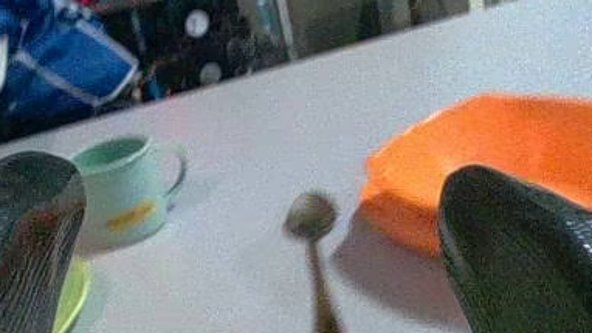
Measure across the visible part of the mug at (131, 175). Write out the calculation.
Real span ≈ 9.2 cm
Edge pixels: (125, 136), (141, 237)
Span in pixels = sqrt((141 - 125)^2 + (237 - 136)^2) = 102 px
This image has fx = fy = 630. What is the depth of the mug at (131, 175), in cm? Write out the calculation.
Depth = focal length * real span / span in pixels = 630 * 9.2 / 102 = 56.8 cm
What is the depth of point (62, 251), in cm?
9.5
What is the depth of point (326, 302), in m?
0.399
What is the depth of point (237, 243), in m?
0.493
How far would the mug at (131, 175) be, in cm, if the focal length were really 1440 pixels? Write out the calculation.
Depth = focal length * real span / span in pixels = 1440 * 9.2 / 102 = 129.9 cm
